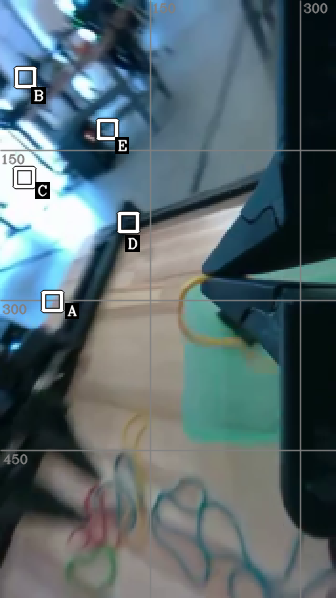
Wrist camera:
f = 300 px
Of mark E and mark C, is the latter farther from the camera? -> yes
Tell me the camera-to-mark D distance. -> 64 centimeters
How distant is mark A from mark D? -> 26 centimeters
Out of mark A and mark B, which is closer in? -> mark A
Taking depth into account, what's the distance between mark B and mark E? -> 104 centimeters
